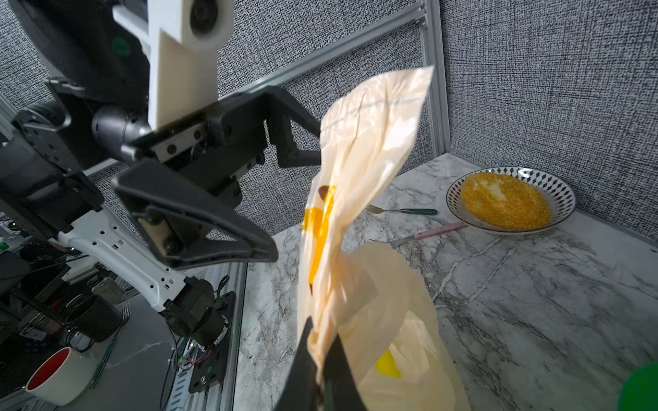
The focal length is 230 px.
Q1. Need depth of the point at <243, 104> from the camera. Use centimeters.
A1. ~16.0 centimeters.

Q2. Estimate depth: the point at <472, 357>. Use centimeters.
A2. ~33.1 centimeters.

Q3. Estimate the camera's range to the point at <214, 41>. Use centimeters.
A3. ~11.5 centimeters.

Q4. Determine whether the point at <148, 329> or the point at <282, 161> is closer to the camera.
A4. The point at <282, 161>.

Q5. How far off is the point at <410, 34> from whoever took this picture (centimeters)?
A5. ~64.6 centimeters.

